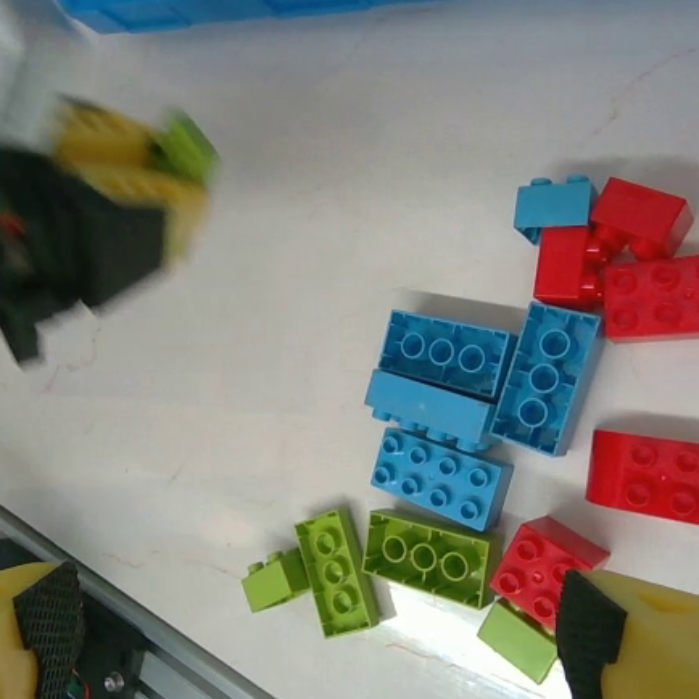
- Does the small red block at pixel (x=645, y=218) appear somewhere other than left of the photo's centre? Format: JSON
- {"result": "yes"}
- For the longest reach from an image edge to the small red block at pixel (x=645, y=218), should the arm enter from the right or left edge? Format: JSON
- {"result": "left"}
- If this photo were flipped upside down, would the small red block at pixel (x=645, y=218) appear above the red lego at pixel (x=653, y=475)? Format: JSON
- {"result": "no"}
- If I poke the red lego at pixel (x=653, y=475) on its left side, will it slide toward the centre of the photo? Format: JSON
- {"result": "no"}
